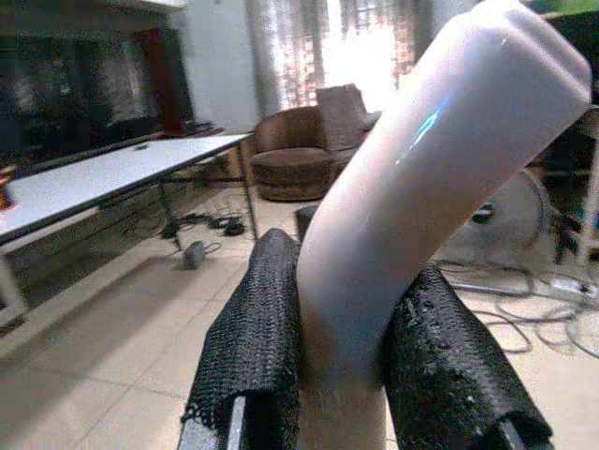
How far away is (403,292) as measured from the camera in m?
0.068

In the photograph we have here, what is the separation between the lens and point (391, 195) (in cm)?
6.3

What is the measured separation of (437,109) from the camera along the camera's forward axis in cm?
6.1

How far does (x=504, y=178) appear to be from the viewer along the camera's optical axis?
0.213ft

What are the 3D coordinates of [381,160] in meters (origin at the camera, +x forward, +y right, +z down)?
(0.065, 0.014, -0.010)

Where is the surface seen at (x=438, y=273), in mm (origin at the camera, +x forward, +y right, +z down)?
(73, 27, 10)

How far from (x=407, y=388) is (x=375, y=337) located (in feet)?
0.036

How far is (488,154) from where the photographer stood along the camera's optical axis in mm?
61

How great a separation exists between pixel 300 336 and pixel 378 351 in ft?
0.048

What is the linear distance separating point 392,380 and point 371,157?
3.9cm

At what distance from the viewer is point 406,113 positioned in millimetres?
64

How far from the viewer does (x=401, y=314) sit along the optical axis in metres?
0.066

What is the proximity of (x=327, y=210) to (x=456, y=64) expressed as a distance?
3.2 cm

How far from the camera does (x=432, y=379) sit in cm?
5.6

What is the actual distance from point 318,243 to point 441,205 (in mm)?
22

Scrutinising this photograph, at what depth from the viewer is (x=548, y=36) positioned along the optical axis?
6.2 cm

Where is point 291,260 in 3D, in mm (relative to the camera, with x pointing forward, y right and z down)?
(79, -2, 8)
